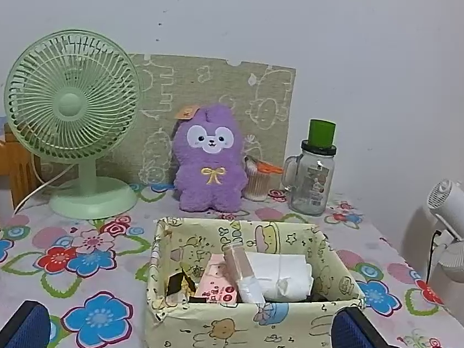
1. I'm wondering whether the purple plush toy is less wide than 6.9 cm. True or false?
False.
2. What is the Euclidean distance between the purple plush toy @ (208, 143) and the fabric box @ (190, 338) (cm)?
43.6
